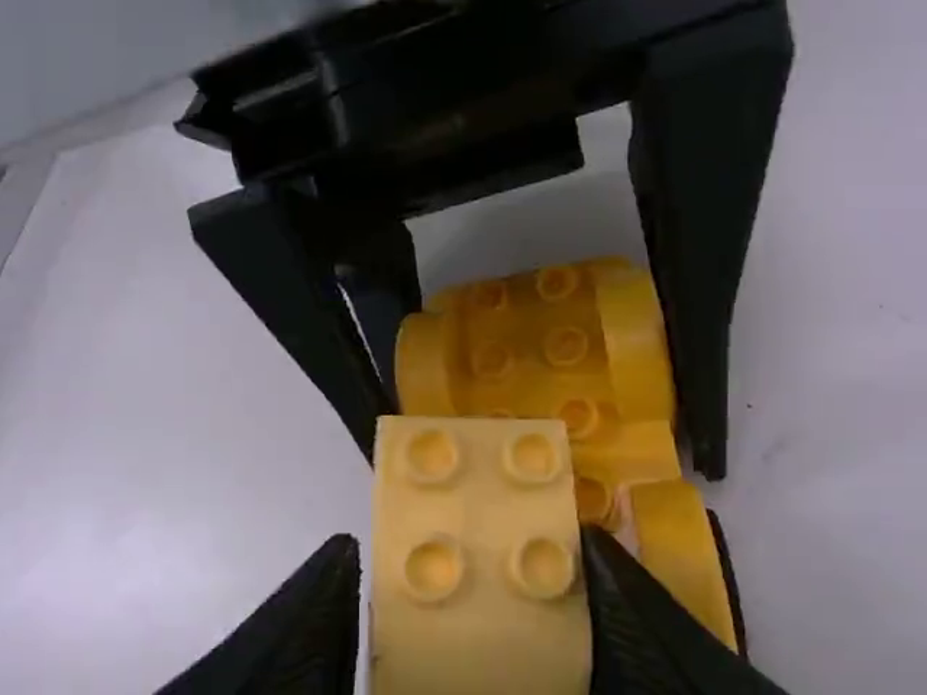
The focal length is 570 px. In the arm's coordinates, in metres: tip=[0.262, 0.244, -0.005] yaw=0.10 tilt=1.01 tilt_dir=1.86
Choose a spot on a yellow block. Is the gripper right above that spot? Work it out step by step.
Yellow block: at (475, 500)
Spot straight below the gripper: (469, 562)
Gap right in the picture ≈ 0.006 m
Gap up in the picture ≈ 0.006 m
Picture right, in the arm's axes = (cos(yaw), sin(yaw)) = (cos(0.10), sin(0.10)) = (0.995, 0.100)
Picture up, in the arm's axes = (-sin(yaw), cos(yaw)) = (-0.100, 0.995)
Move = gap right × picture right + gap up × picture up = 0.006 × (0.995, 0.100) + 0.006 × (-0.100, 0.995) = (0.005, 0.007) m
Goal = tip + move = (0.262, 0.244) + (0.005, 0.007) = (0.267, 0.251) m
Length of the move = √(0.005² + 0.007²) = 0.009 m
Lined up (within 0.02 m)? 0.009 < 0.02, so yes
